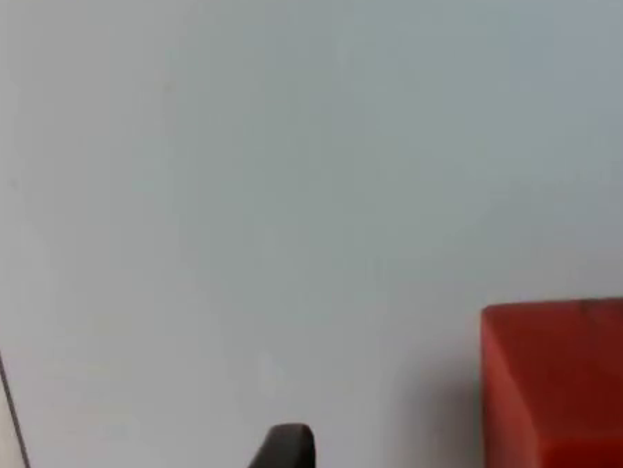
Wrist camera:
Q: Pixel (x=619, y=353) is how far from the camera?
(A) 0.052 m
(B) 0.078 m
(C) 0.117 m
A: C
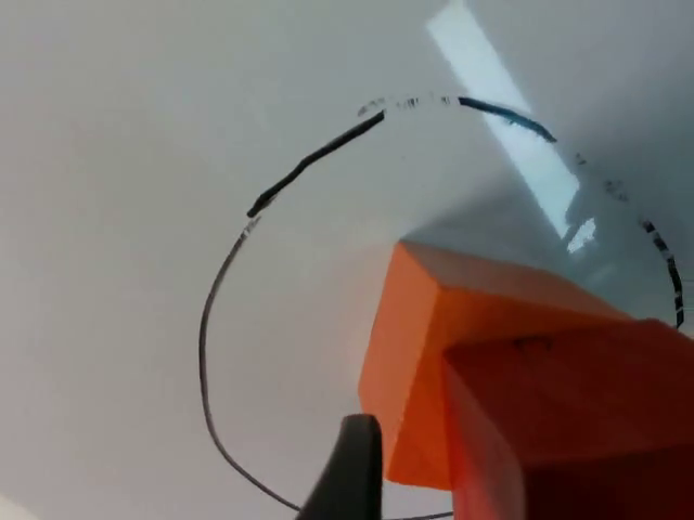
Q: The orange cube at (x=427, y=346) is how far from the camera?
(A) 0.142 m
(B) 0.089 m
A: A
